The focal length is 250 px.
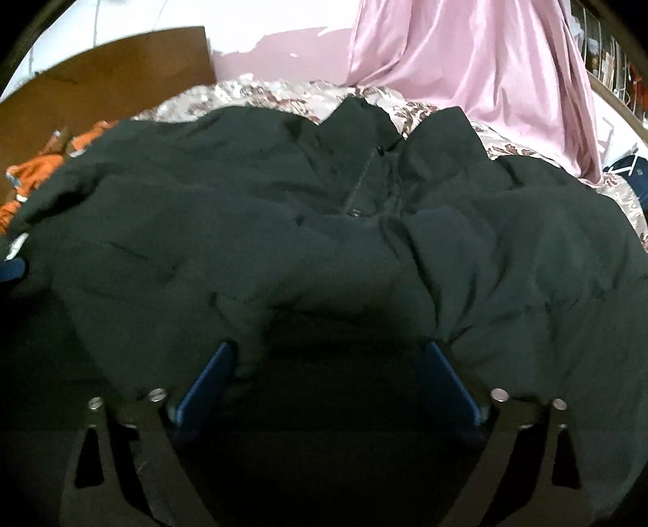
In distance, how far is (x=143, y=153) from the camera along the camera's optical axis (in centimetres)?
18.7

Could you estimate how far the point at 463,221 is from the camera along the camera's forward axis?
0.492 ft

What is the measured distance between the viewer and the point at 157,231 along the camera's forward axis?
0.14 m

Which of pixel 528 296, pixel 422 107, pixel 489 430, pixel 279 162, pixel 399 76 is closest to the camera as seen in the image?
pixel 489 430

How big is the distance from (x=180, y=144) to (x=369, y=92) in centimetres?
59.6

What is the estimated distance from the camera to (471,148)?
20.7 centimetres

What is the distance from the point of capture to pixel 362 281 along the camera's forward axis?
0.434 ft

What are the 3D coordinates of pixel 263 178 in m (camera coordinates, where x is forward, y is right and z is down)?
(0.206, -0.056, -0.086)

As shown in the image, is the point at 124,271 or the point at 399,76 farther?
the point at 399,76

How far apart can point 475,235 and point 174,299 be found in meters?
0.19

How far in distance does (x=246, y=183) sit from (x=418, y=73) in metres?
0.93

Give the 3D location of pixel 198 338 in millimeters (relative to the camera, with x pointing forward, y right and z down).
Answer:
(118, -68, 34)

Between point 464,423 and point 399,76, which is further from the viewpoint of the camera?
point 399,76

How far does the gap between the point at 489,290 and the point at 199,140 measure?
0.949 feet

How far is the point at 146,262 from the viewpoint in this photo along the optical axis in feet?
0.44

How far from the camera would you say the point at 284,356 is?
118 millimetres

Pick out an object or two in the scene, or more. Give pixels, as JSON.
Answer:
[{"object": "large dark green padded jacket", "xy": [324, 227]}, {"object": "floral bedspread", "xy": [259, 97]}, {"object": "wooden headboard", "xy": [101, 77]}, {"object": "orange garment", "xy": [41, 170]}, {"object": "pink curtain", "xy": [478, 69]}]

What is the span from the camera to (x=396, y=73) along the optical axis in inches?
27.53
